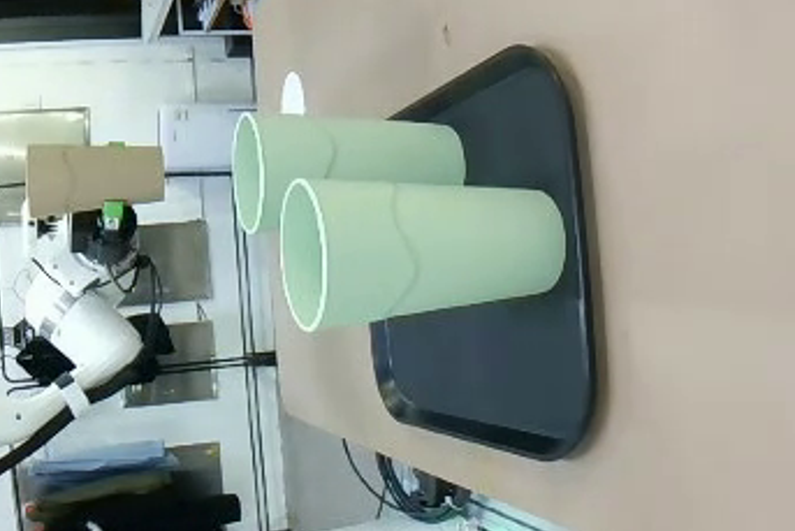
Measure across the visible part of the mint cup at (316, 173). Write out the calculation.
Real size ≈ 17.1 cm
Endpoints: (232, 173), (464, 173)
Size in pixels = 464 − 232 = 232 px
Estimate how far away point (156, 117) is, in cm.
423.7
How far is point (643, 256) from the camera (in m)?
0.431
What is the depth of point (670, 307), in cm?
41.2
